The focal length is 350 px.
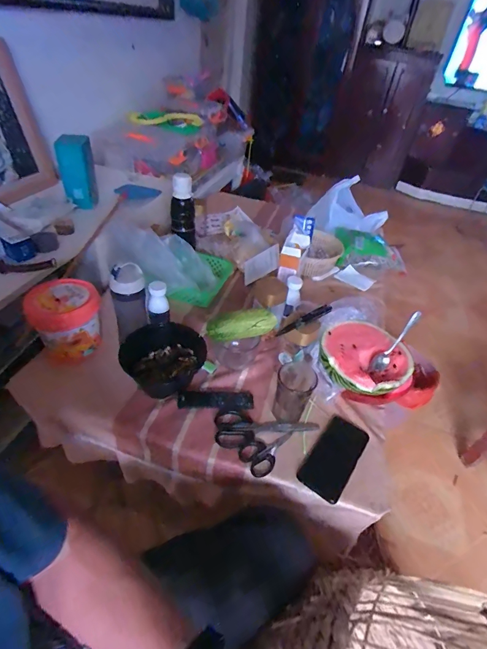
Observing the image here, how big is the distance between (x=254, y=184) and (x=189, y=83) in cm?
62.9

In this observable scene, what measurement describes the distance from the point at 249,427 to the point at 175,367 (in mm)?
192

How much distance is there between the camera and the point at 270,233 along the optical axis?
1.175m

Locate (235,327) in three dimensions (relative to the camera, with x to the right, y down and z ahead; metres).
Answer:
(-0.016, 0.007, 0.685)

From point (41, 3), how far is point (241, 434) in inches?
52.61

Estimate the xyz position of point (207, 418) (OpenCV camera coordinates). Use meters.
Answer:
(-0.070, 0.183, 0.681)

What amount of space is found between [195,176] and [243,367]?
1.174 m

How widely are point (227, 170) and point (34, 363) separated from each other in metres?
1.497

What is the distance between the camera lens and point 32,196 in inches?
41.69

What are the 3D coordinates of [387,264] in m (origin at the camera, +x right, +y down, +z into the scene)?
(0.470, -0.195, 1.138)

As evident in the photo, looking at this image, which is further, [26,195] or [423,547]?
[26,195]

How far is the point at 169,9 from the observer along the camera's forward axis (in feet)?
5.439

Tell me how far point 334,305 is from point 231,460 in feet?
1.335

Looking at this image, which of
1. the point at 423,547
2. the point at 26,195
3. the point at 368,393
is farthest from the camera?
the point at 26,195

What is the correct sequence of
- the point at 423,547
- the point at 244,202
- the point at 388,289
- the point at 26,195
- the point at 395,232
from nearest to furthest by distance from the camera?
the point at 423,547, the point at 26,195, the point at 244,202, the point at 388,289, the point at 395,232

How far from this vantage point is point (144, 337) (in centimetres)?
72.8

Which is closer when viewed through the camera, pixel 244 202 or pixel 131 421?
pixel 131 421

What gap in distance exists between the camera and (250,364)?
2.537 feet

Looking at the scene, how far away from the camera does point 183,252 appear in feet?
3.138

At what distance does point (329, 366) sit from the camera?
2.256 feet

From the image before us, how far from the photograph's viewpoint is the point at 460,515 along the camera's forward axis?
101.1cm

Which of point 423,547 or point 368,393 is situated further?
point 423,547

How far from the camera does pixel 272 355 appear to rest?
2.767 ft
